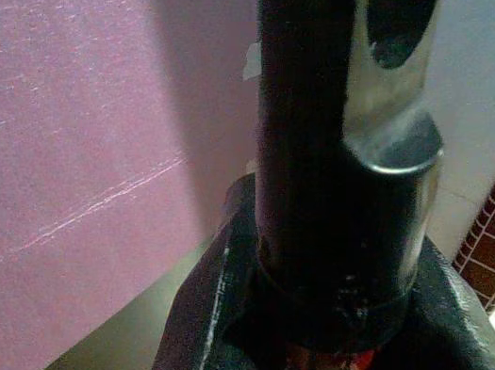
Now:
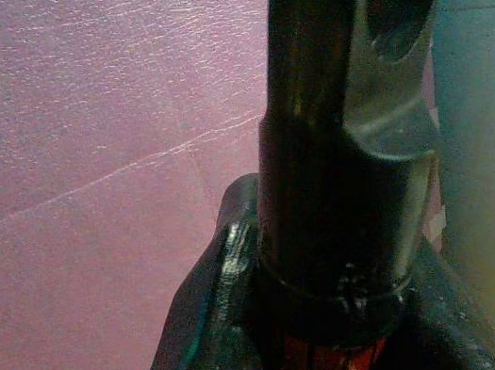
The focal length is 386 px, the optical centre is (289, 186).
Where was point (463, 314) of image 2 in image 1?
on the gripper
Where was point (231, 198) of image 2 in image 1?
on the gripper
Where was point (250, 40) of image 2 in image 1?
out of view
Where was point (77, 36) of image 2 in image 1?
out of view
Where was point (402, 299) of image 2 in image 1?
on the gripper
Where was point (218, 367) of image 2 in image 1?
on the gripper
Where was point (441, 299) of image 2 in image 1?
on the gripper
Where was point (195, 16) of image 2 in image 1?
out of view
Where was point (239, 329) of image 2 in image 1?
on the gripper
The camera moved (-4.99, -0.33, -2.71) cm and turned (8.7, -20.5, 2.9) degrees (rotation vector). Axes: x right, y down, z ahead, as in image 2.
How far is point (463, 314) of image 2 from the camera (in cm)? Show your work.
Same point in image 1: it moves with the camera, so can't triangulate
Depth ≈ 5.9 cm
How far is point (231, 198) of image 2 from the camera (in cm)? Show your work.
Same point in image 1: it moves with the camera, so can't triangulate
Depth ≈ 8.4 cm
